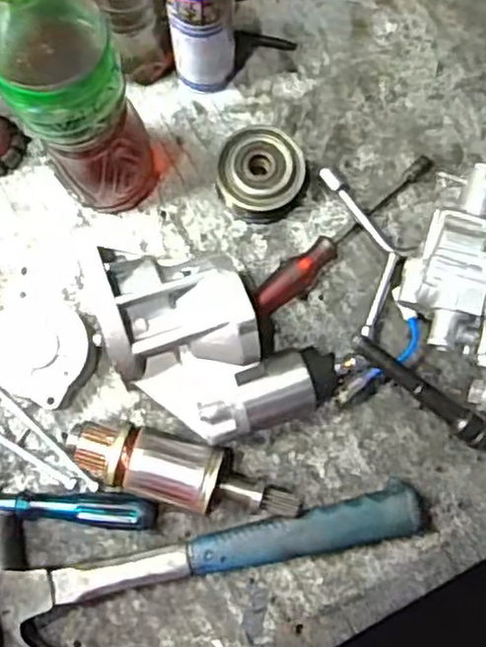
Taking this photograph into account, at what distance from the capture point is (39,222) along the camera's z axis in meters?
0.61

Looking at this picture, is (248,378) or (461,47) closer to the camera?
(248,378)

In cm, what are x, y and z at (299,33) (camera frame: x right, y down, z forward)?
(5.1, -26.1, 63.8)

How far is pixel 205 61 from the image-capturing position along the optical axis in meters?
0.58

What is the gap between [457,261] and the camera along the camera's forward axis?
1.583 ft

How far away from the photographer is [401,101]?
62.6 cm

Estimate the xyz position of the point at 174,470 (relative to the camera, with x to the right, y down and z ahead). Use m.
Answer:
(-0.050, 0.107, 0.507)

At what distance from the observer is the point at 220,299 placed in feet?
1.61

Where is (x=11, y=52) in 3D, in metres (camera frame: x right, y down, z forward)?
(-0.128, -0.149, 0.391)

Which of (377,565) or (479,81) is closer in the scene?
(377,565)

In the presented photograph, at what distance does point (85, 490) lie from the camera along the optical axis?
1.822 ft

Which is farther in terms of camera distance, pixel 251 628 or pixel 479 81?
pixel 479 81

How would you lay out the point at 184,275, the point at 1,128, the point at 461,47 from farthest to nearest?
1. the point at 461,47
2. the point at 1,128
3. the point at 184,275

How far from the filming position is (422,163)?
603 millimetres

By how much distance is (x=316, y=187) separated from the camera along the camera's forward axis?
1.999 ft

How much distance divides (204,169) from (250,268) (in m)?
0.10

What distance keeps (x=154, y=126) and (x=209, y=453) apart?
11.46 inches

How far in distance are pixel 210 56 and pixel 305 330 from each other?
237 mm

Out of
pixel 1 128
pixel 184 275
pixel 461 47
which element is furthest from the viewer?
pixel 461 47

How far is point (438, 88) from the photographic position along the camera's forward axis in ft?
2.06

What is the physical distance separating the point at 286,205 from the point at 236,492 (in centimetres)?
24.5

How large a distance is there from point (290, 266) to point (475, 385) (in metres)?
0.17
